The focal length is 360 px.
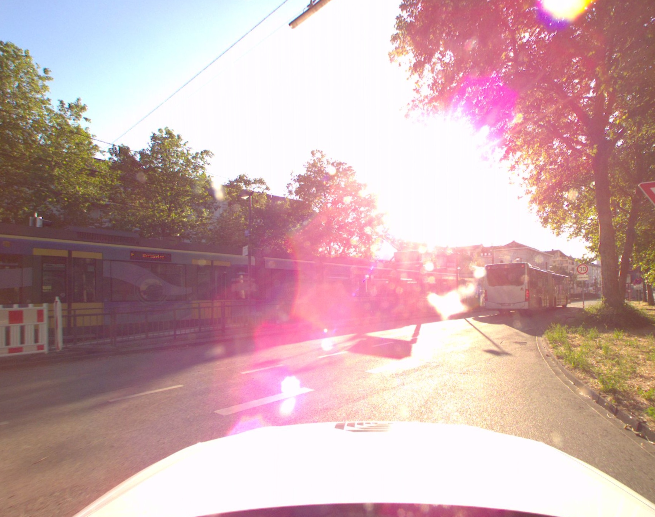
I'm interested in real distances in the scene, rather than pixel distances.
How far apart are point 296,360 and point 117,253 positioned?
23.9 ft

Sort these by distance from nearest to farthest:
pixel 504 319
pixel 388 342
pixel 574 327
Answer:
pixel 388 342, pixel 574 327, pixel 504 319

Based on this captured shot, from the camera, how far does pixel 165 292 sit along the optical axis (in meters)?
12.3

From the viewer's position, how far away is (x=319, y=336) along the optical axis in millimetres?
11386

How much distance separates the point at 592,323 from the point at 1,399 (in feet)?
49.4

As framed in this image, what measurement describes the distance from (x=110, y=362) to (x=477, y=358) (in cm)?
784

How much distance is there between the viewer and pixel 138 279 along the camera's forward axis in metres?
11.9

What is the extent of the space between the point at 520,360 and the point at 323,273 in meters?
11.5

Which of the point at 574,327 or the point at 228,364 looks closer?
the point at 228,364

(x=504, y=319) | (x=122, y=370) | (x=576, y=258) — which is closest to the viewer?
(x=122, y=370)

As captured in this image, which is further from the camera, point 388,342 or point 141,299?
point 141,299

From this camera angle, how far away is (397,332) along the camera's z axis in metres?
12.4

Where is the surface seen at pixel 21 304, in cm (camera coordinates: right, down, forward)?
(-772, 120, 986)

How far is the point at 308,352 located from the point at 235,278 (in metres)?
6.75

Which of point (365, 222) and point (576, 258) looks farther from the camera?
point (365, 222)

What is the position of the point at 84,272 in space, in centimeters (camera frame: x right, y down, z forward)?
(-683, 42, 1090)

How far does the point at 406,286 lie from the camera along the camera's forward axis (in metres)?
23.2

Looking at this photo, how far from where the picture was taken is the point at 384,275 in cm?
2149

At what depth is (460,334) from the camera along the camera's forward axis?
11631mm

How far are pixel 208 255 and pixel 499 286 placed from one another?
15513mm

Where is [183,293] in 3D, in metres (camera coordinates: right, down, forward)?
(-4.89, 1.24, 12.88)

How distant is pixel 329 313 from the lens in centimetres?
1419

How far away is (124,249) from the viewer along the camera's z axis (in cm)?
1176
